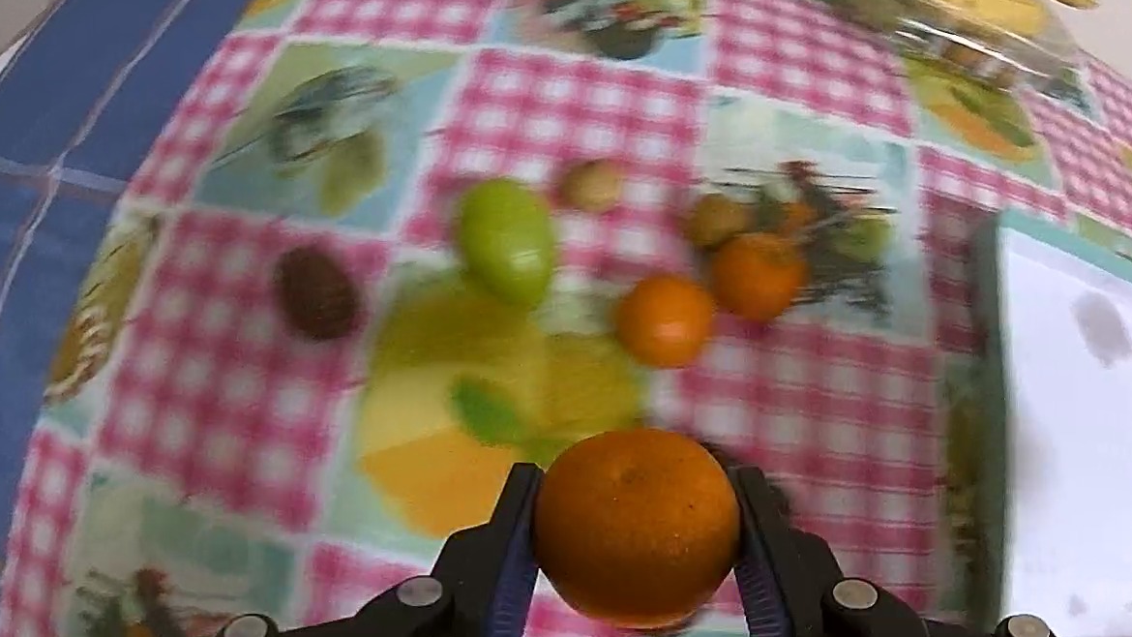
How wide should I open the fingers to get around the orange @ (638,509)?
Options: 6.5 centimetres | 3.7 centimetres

3.7 centimetres

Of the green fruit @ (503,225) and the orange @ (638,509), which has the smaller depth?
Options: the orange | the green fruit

the orange

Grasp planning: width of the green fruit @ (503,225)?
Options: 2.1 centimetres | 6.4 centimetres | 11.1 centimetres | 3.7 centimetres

3.7 centimetres

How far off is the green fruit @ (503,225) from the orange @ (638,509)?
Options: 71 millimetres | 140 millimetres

140 millimetres

